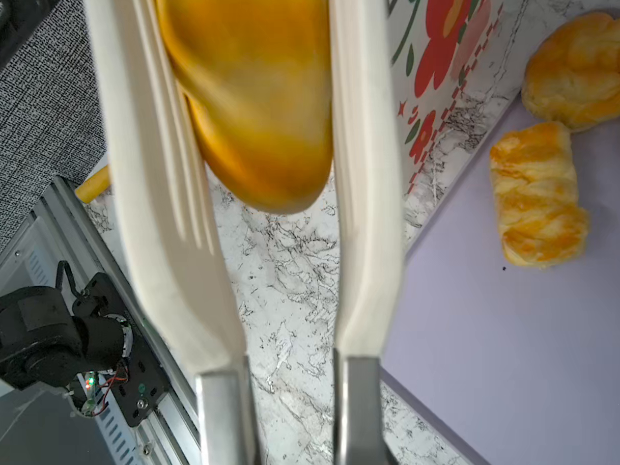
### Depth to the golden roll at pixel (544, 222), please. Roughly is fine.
11 inches

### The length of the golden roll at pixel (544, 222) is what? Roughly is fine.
4 inches

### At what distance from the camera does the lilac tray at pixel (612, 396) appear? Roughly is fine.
10 inches

